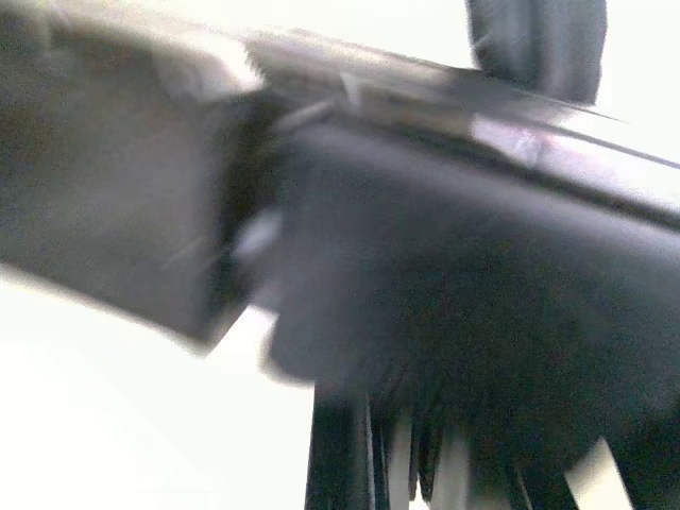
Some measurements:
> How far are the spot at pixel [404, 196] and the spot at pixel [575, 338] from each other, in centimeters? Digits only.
2.7
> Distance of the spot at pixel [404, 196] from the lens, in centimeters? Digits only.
5.8
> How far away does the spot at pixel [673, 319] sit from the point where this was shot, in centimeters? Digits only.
4.6
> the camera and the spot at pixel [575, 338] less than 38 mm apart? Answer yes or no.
no
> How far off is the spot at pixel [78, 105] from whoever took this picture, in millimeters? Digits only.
60
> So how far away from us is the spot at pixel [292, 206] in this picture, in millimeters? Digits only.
56
